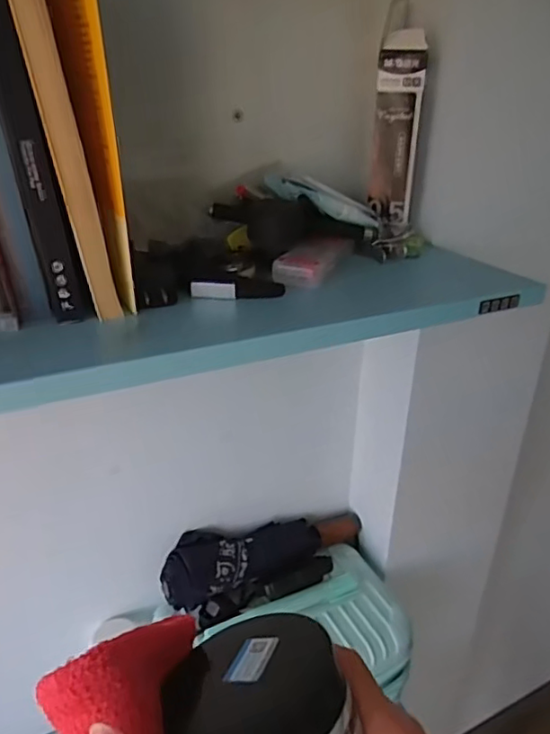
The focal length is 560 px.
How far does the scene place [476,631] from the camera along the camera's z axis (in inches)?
41.84

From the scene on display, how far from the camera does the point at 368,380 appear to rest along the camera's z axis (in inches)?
30.55

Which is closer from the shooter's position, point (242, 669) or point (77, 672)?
point (77, 672)

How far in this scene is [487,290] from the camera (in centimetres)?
53.3

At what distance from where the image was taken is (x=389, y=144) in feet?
1.884

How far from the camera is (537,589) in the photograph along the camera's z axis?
156.1 cm

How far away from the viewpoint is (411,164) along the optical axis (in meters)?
0.583

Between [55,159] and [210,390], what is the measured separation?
1.475 ft

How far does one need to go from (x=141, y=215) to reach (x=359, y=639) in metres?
0.553

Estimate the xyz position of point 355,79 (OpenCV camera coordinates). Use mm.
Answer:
(83, -297, 584)

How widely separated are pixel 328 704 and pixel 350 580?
540mm

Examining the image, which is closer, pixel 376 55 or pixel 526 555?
pixel 376 55

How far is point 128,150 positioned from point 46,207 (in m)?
0.203

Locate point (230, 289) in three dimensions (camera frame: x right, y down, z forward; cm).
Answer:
(-3.4, -6.0, 43.7)

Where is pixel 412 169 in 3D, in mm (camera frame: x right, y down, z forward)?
(143, -205, 585)

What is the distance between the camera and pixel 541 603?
1.566 metres

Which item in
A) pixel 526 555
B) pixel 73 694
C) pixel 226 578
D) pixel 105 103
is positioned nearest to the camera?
pixel 73 694

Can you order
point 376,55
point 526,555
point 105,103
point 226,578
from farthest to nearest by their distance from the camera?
point 526,555 > point 226,578 > point 376,55 > point 105,103

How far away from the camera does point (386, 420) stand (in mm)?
762

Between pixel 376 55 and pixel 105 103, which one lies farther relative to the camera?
pixel 376 55

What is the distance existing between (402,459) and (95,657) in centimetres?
56.0

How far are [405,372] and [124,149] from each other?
41.3 centimetres

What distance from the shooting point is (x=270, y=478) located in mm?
810
